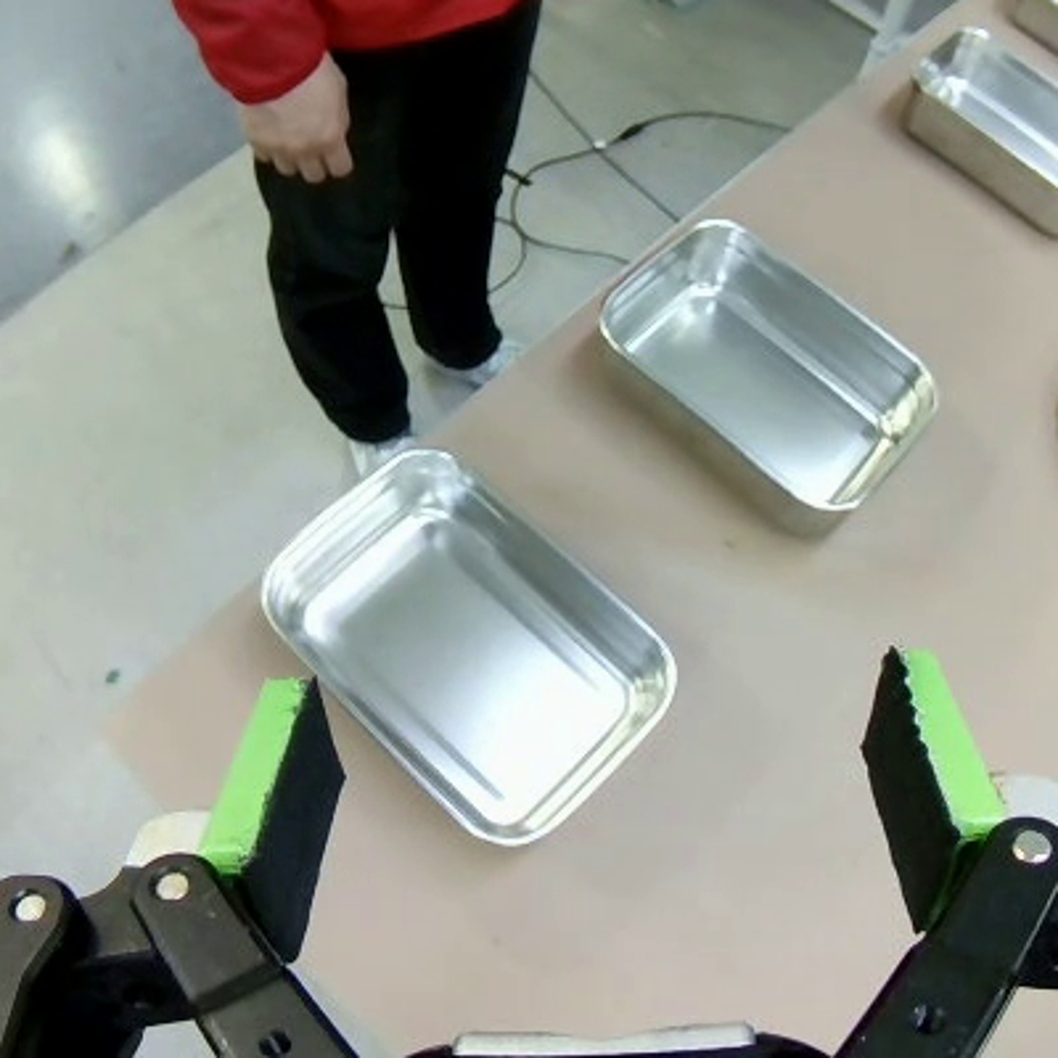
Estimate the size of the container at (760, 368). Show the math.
Actual size ≈ 19.0 cm
Edges: (646, 262), (885, 474)
Size in pixels = √((885 − 646)² + (474 − 262)²) = 319 px
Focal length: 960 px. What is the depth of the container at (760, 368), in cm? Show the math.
Depth = focal length × actual size / size in pixels = 960 × 19.0 / 319 = 57.2 cm
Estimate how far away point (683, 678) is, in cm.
49.4
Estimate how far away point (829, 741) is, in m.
0.480
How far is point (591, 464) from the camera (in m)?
0.552
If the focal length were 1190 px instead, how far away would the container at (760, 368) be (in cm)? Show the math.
Depth = focal length × actual size / size in pixels = 1190 × 19.0 / 319 = 70.9 cm
